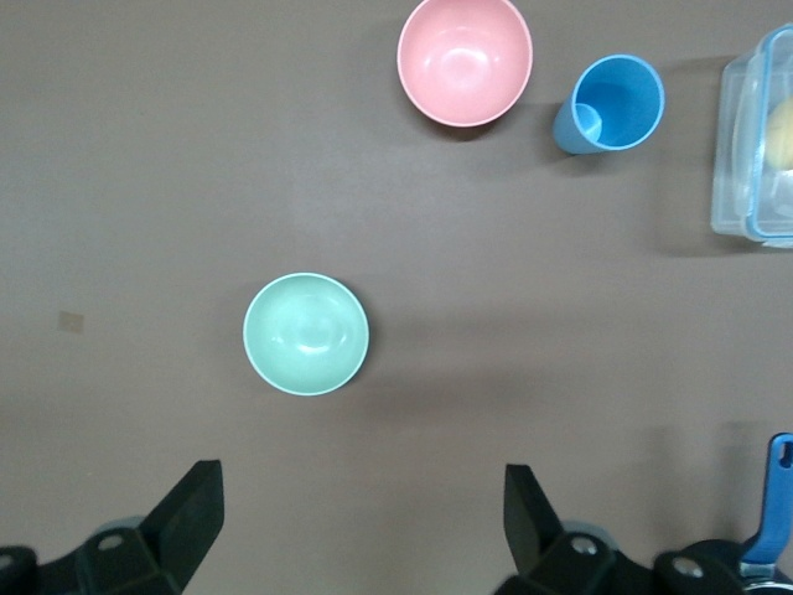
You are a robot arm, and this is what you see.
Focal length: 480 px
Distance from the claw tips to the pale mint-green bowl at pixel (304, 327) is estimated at sixteen inches.
